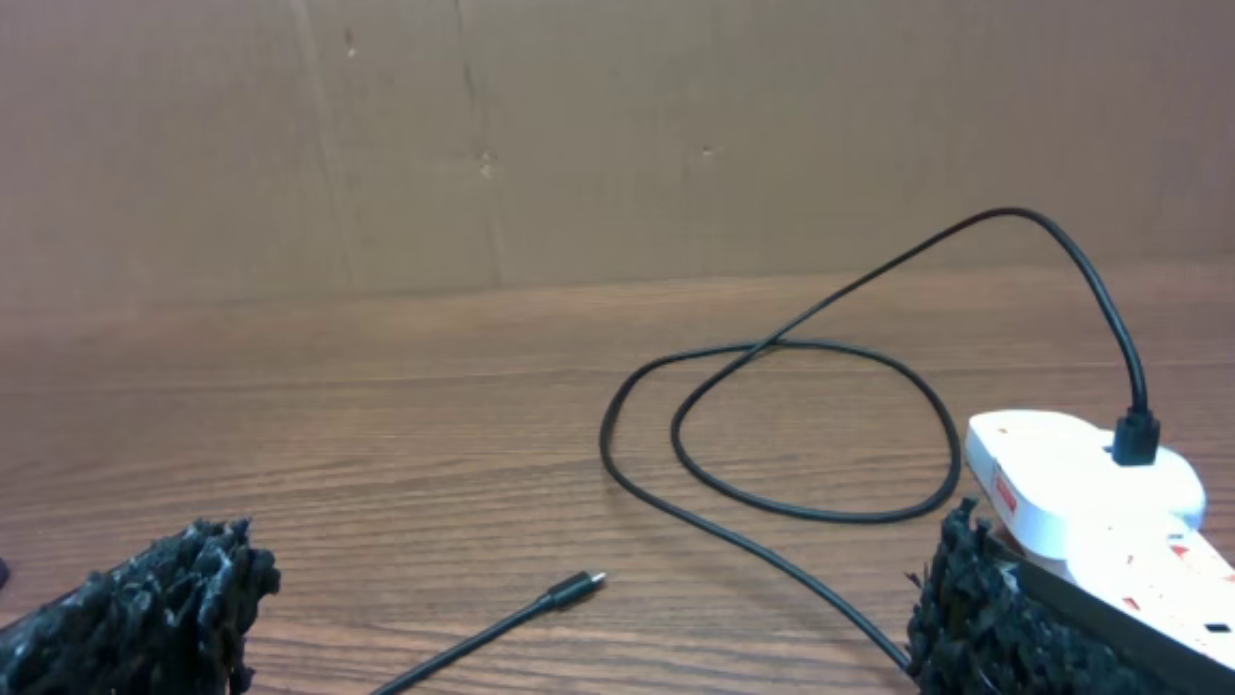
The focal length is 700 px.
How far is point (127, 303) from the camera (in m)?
0.717
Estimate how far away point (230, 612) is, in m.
0.088
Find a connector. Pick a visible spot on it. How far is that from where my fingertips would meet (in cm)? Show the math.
Where the fingertips would meet: pixel (592, 561), depth ≈ 9.5 cm
Connector: pixel (1137, 430), depth ≈ 28.0 cm
Ahead = object depth − fingertip depth = 28.0 − 9.5 = 18.5 cm
Right of the fingertips ≈ 22.2 cm
Down from the fingertips ≈ 1.6 cm
Distance = √(ahead² + right² + down²) = √(18.5² + 22.2² + 1.6²) = 28.9 cm
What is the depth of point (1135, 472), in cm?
28.3
